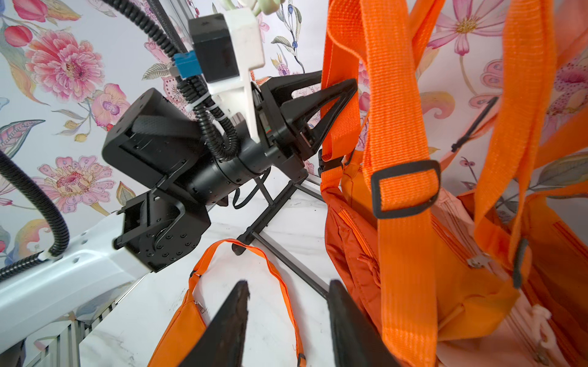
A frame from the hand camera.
Point (x=250, y=303) — depth, in m? Return JSON. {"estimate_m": 0.463}
Point (x=169, y=227) — depth, in m? Return JSON. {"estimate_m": 0.197}
Point (x=265, y=326) — depth, in m? Return JSON. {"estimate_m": 0.422}
Point (x=231, y=67) — depth, in m? Return JSON. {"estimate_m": 0.135}
